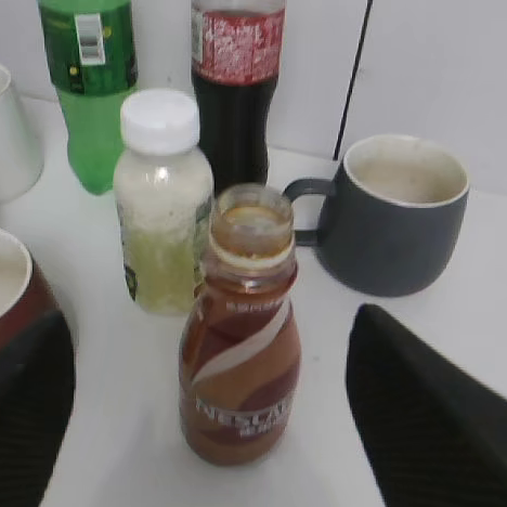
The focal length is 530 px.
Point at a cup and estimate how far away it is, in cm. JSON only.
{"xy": [385, 237], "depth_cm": 31.8}
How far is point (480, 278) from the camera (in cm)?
37.2
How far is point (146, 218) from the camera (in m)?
0.28
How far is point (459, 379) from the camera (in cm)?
8.6
